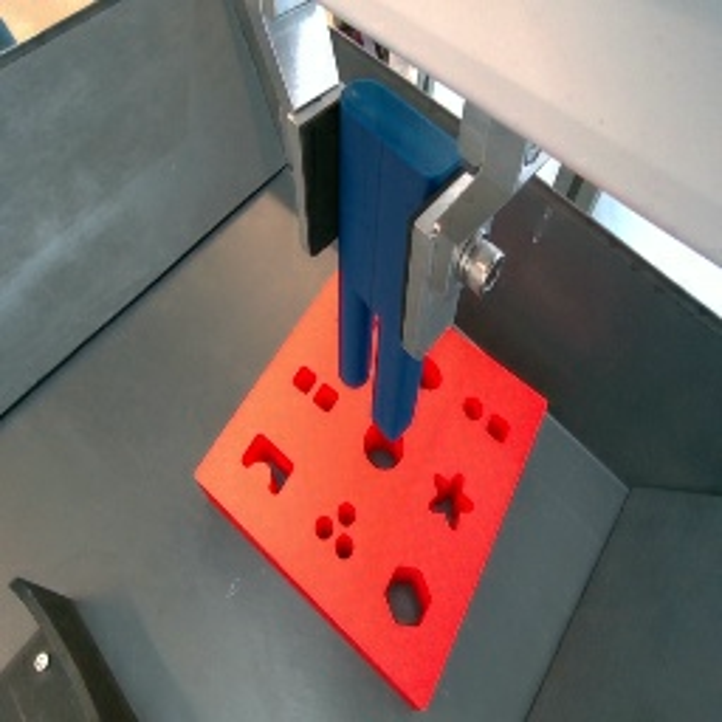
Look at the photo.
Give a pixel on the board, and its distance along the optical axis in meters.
(283, 452), 0.38 metres
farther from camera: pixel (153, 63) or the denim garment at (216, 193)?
There isn't a denim garment in this view.
